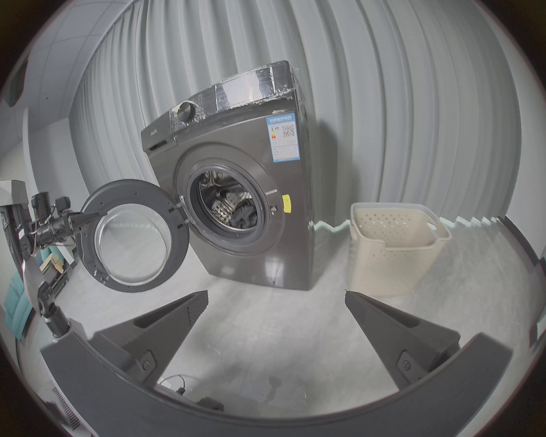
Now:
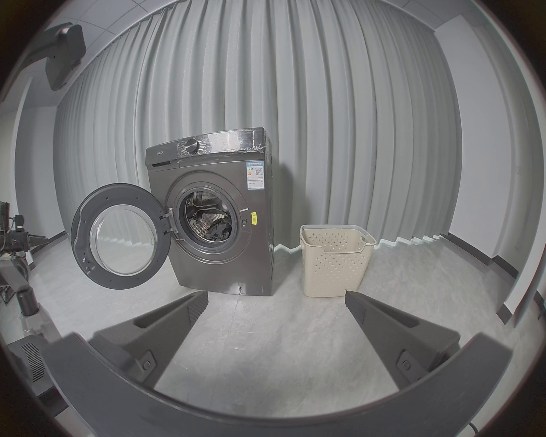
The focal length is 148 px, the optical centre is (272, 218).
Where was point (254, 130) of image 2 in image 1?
[272, 65]
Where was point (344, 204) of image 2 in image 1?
[402, 173]
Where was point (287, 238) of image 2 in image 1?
[330, 214]
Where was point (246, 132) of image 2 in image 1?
[259, 71]
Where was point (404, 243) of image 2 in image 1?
[463, 225]
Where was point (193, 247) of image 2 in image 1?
[215, 238]
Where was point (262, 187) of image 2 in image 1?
[296, 156]
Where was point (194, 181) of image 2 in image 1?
[199, 158]
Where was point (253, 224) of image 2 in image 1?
[286, 211]
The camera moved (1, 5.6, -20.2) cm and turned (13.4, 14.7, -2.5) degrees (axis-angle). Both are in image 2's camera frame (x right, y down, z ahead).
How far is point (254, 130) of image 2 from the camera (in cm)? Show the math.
In image 1: (272, 65)
Lens distortion: too large to triangulate
Estimated depth ≈ 50.6 cm
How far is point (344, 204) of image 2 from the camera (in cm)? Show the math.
In image 1: (402, 173)
Lens distortion: too large to triangulate
Estimated depth ≈ 112.8 cm
